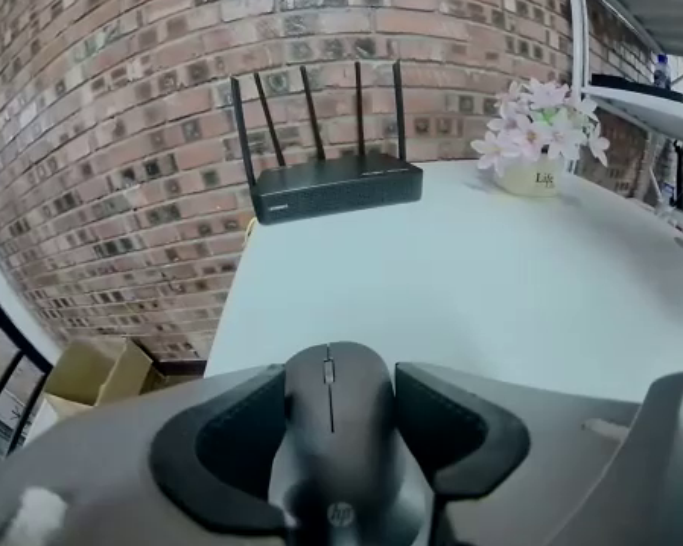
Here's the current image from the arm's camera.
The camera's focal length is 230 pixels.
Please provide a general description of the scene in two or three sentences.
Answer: A gripper with dark fingers holds a black HP computer mouse in front of a white table. On the table are a black router with five upright antennas and a pale pot of pink flowers. Behind them is a brick-patterned wall, with an open cardboard box at the lower left and shelving at the right.
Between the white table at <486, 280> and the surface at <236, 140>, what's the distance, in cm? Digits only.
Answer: 52.8
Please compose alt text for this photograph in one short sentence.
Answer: A gripper holds a black computer mouse near a white table with a router and potted pink flowers.
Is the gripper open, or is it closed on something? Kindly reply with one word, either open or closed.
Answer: Closed
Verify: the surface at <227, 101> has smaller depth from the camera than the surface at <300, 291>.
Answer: no
